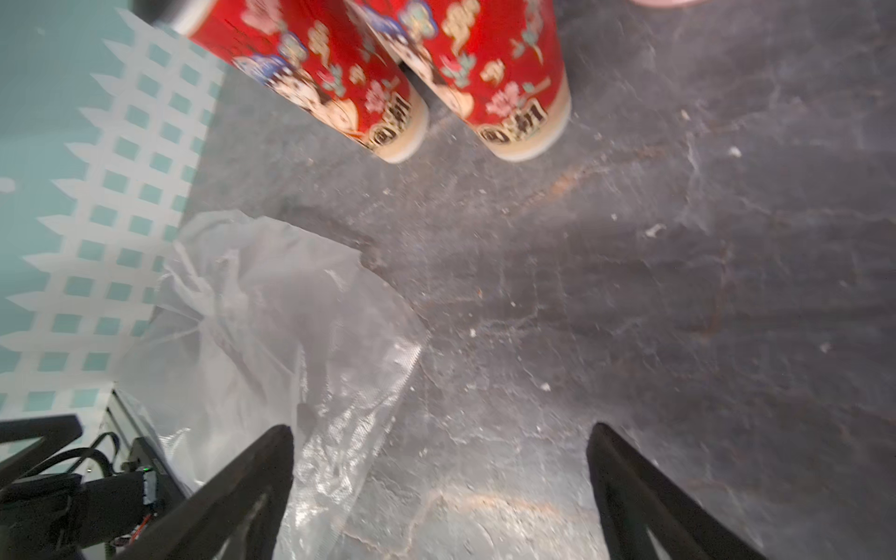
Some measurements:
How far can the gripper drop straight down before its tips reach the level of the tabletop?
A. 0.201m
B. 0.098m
B.
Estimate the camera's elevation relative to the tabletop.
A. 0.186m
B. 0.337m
A.
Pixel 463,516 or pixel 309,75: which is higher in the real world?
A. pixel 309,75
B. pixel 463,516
A.
